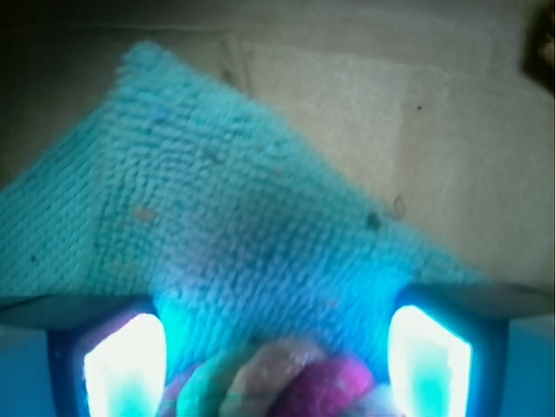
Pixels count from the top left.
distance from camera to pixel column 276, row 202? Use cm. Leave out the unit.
6.9
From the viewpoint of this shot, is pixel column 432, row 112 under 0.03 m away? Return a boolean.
false
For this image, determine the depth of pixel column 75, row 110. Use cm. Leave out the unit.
6.5
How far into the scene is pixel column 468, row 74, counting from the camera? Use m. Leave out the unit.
0.060
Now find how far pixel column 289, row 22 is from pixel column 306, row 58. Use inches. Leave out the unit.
0.3
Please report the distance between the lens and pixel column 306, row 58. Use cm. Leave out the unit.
6.3
